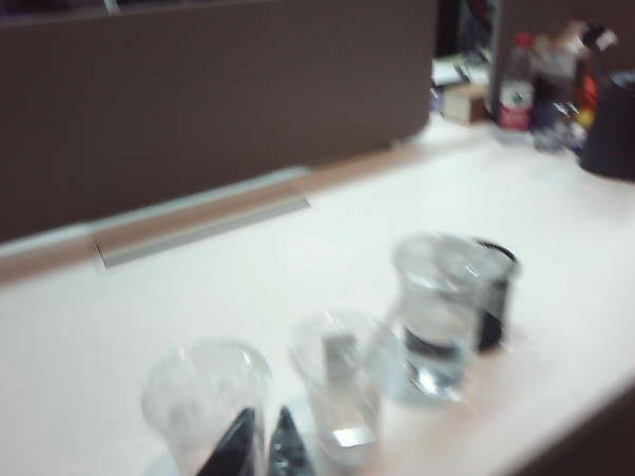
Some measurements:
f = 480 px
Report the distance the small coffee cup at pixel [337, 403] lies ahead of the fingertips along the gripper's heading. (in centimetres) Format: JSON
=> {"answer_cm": 21.4}
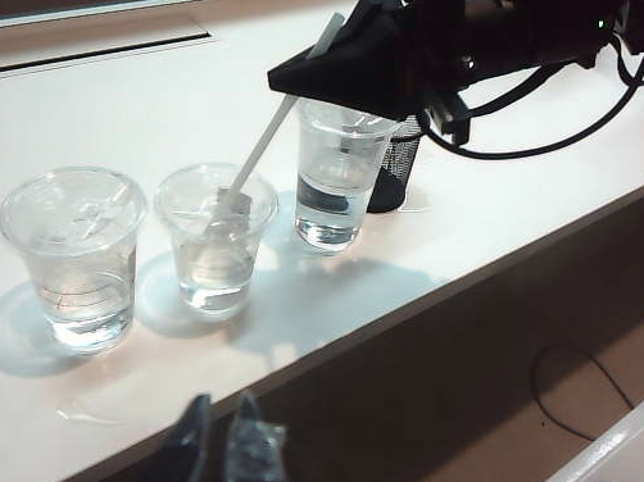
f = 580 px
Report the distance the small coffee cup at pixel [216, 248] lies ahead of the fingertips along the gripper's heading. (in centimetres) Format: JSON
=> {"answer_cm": 30.5}
